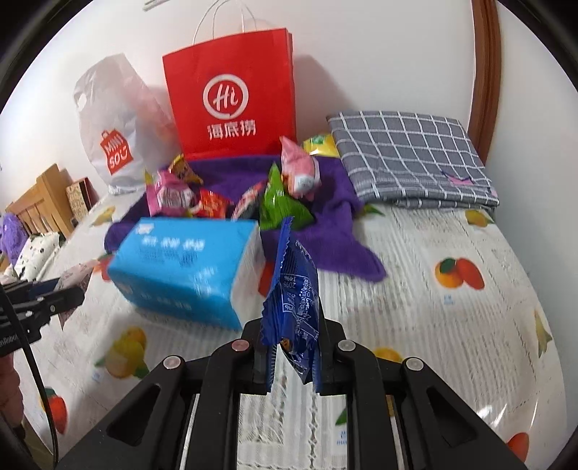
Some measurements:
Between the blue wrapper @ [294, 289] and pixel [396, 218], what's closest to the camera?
The nearer one is the blue wrapper @ [294, 289].
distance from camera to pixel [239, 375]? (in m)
0.068m from the camera.
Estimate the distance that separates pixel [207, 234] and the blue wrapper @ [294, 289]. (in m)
My estimate is 0.134m.
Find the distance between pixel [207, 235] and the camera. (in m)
0.191m from the camera.
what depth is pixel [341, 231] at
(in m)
Approximately 0.222m.
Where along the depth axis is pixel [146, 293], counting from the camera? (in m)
Approximately 0.177m.
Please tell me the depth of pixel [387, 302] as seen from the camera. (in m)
Roughly 0.201m from the viewpoint.
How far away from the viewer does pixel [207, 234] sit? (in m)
0.193m.
